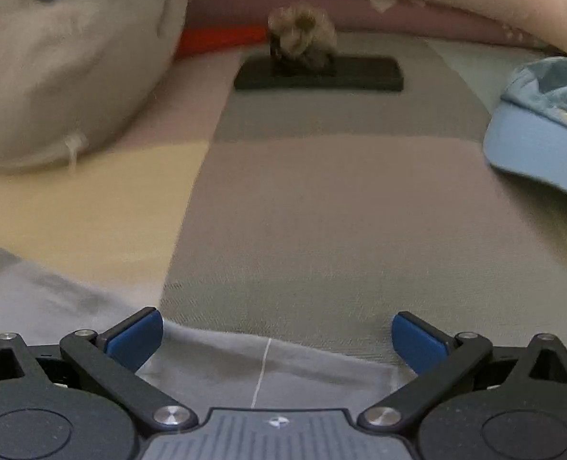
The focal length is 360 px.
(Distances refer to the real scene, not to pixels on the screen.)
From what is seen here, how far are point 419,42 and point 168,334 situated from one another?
44.2 cm

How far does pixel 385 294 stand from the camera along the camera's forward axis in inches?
6.45

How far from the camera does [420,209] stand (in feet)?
0.655

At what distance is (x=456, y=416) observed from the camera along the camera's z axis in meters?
0.054

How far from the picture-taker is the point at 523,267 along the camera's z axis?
168 mm

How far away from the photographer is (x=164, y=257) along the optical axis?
185 mm

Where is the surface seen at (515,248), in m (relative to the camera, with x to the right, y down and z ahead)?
(0.135, 0.011, 0.177)

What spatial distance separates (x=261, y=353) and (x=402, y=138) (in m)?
0.183

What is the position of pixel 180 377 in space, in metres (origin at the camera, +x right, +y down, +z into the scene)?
(-0.044, 0.063, 0.140)

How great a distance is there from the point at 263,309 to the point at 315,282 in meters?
0.029

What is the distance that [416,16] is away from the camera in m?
0.392

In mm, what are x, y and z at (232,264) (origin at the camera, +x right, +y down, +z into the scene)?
(-26, 18, 180)

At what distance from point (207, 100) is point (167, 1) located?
109mm

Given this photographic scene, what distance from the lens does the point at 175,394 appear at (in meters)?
0.135

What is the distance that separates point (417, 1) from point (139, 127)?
380 mm

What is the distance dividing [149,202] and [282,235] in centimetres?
9.0

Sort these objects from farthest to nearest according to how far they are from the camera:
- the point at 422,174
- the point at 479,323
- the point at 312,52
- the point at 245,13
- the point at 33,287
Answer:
the point at 245,13, the point at 312,52, the point at 422,174, the point at 33,287, the point at 479,323

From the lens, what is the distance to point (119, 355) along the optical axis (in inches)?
3.77

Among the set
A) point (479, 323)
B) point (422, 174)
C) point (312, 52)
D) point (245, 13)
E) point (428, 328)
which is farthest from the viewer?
point (245, 13)

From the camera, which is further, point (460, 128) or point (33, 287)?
point (460, 128)

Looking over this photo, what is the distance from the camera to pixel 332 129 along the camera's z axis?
0.838ft

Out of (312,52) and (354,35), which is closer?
(312,52)

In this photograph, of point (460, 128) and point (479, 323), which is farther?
point (460, 128)
